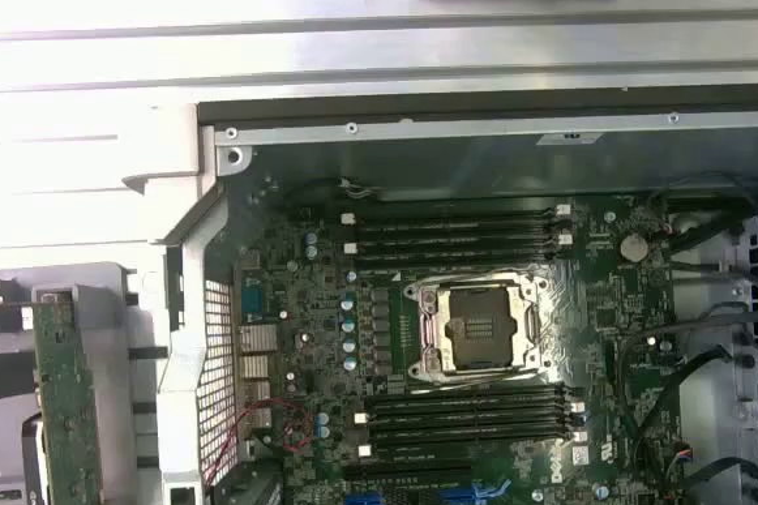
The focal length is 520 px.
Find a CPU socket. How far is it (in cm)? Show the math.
Pixel: (479, 319)
Edge pixels: (421, 330), (538, 324)
Size in the image = sqrt((538 - 421)^2 + (330 - 324)^2) = 117 px
Actual size ≈ 8.2 cm
Distance = focal length * actual size / size in the image = 520 * 8.2 / 117 = 36.4 cm
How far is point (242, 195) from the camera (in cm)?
25.2
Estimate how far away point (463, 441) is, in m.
0.360
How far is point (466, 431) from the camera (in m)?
0.360
